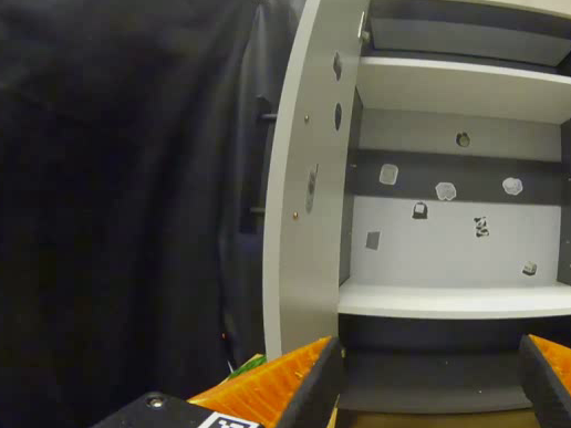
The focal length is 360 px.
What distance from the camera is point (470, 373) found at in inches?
10.81

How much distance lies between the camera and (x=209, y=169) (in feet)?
1.40

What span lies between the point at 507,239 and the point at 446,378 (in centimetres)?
16.9

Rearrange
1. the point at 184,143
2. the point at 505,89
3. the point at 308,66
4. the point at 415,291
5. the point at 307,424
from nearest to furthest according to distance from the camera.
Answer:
1. the point at 307,424
2. the point at 308,66
3. the point at 505,89
4. the point at 415,291
5. the point at 184,143

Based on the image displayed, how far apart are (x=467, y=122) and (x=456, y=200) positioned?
9.0 cm

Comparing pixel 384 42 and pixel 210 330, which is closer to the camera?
pixel 384 42

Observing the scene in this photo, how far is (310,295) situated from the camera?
0.17 metres

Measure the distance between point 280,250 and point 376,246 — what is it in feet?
0.73

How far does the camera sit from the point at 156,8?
31.2cm

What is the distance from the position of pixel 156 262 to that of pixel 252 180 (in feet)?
0.54

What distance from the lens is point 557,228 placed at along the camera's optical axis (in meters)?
0.27

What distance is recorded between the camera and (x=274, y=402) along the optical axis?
98mm

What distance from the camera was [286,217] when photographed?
0.13 metres

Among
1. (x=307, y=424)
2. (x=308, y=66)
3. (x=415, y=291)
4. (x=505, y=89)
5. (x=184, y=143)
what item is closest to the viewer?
(x=307, y=424)

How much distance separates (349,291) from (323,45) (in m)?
0.22

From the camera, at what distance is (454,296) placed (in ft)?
0.82

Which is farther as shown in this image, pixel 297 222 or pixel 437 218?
pixel 437 218

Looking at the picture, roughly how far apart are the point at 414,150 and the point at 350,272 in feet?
0.49

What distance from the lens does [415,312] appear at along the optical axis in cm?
21.0

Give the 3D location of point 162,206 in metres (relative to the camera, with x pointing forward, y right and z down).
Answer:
(0.373, -0.137, -0.007)

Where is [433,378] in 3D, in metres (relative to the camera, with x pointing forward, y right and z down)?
(0.278, 0.121, 0.179)

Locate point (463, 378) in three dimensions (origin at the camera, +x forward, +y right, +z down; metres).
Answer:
(0.268, 0.147, 0.181)

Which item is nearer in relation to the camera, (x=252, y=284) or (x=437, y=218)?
(x=437, y=218)
